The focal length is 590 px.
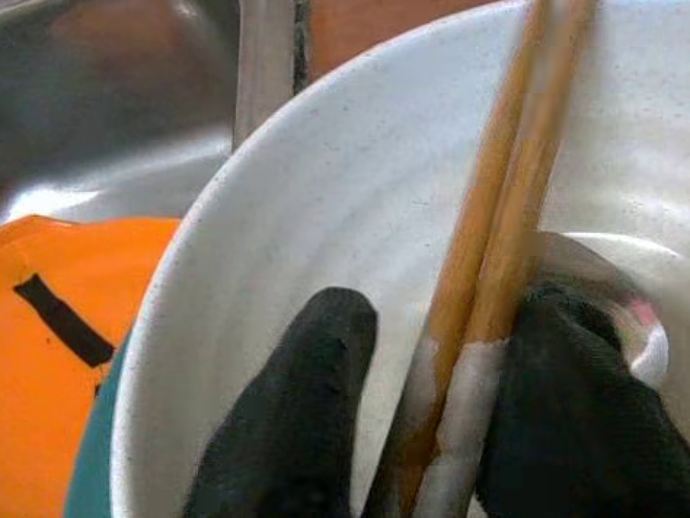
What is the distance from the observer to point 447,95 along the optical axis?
0.149 metres

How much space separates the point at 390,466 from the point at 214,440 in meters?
0.026

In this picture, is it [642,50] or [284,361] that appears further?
[642,50]

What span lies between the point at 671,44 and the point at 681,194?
3.6 cm

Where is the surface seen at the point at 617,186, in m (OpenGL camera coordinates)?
(0.071, 0.019, -0.147)

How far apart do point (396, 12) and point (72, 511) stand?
0.823ft

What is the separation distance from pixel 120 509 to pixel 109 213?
412 mm

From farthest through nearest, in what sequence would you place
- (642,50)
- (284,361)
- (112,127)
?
(112,127)
(642,50)
(284,361)

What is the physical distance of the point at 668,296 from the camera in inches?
5.58

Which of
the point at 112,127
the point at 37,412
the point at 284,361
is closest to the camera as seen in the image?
the point at 284,361

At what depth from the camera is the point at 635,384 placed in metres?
0.066

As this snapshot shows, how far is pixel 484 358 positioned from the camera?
3.26 inches

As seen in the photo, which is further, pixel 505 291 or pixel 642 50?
pixel 642 50

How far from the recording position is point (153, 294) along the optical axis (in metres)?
0.126

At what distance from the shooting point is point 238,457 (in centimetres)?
6.4

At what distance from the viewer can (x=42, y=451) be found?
34.7cm

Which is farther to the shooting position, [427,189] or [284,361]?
[427,189]

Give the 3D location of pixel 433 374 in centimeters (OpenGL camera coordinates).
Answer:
(1.3, -1.7, -8.6)

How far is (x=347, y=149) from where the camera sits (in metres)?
0.152

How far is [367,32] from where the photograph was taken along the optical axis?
0.288m

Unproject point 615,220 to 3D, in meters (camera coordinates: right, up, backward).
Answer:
(0.071, 0.010, -0.149)

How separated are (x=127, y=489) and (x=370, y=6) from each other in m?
0.264
